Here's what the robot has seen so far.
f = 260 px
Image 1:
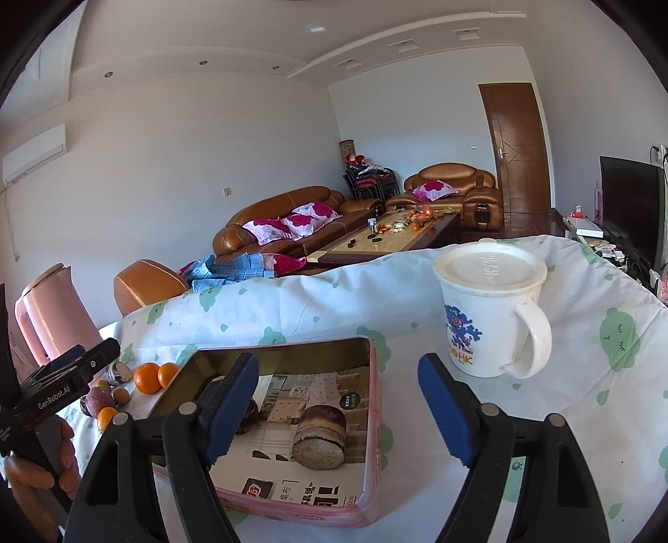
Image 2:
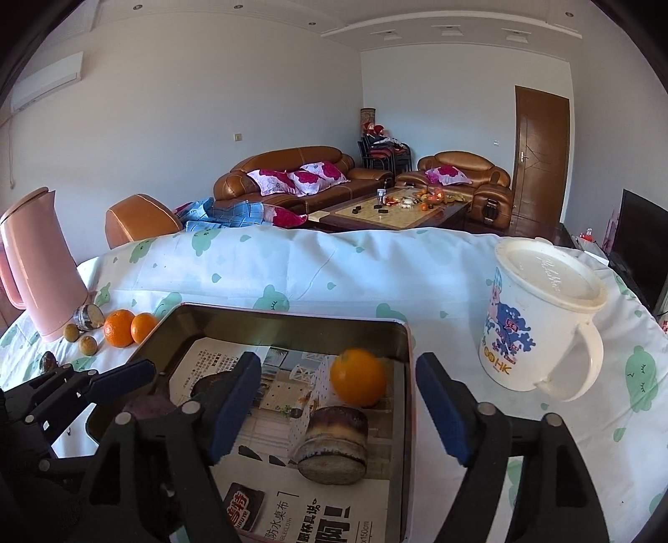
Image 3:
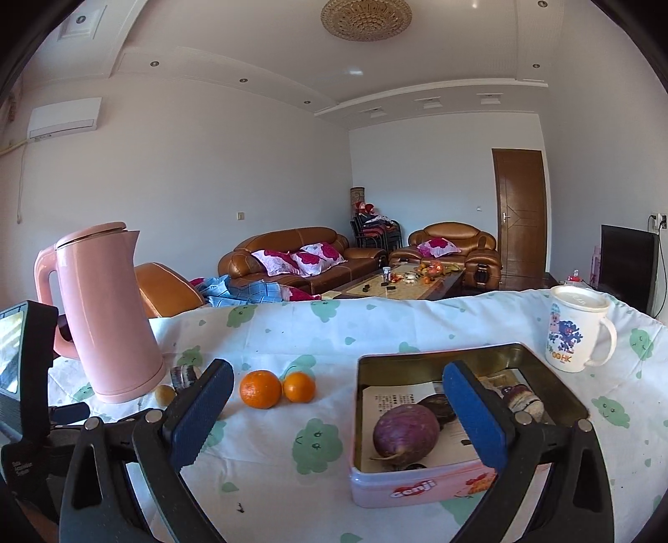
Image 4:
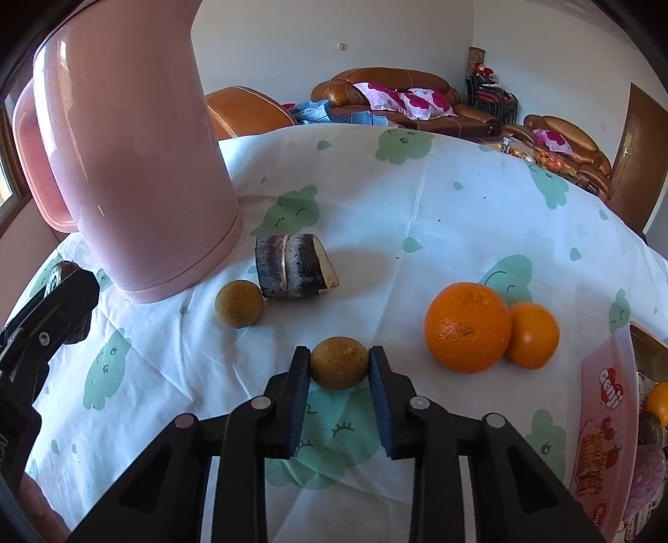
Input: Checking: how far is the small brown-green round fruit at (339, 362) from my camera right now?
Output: approximately 0.3 ft
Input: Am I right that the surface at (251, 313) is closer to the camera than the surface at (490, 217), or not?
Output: yes
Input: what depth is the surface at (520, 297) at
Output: approximately 0.5 ft
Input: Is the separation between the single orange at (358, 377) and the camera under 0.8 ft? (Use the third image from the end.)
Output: yes
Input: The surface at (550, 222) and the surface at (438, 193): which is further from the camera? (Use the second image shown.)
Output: the surface at (550, 222)
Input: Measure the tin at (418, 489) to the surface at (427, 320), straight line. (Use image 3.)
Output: approximately 0.8 ft
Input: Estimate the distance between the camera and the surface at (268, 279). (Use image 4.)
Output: approximately 0.4 ft
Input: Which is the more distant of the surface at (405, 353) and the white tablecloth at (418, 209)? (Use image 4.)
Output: the white tablecloth at (418, 209)
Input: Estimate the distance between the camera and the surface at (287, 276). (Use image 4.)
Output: approximately 0.4 ft
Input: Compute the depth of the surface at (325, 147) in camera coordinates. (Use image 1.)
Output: approximately 12.8 ft
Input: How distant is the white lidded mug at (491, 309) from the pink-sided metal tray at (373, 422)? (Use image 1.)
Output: approximately 0.4 ft
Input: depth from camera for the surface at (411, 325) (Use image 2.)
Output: approximately 0.8 ft
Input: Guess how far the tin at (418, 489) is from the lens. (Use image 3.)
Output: approximately 0.4 ft
